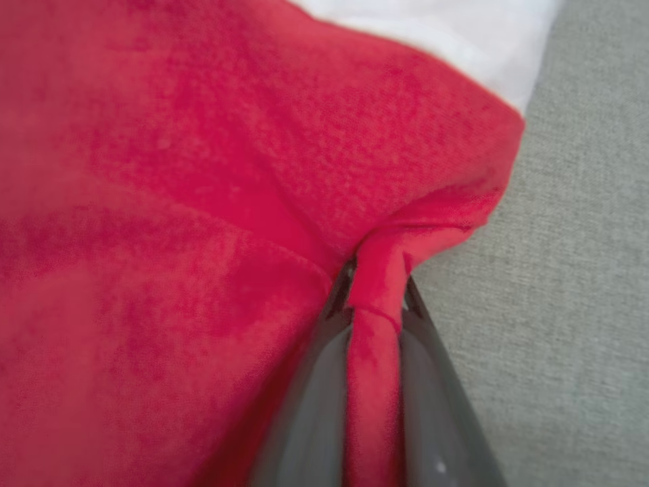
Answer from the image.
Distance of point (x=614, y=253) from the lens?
0.102 meters.
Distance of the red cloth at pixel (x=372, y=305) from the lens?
0.077 meters.
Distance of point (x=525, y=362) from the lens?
0.093 meters.
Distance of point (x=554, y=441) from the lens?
0.088 meters.
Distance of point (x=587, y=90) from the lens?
0.119 meters.
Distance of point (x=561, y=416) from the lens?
0.090 meters.
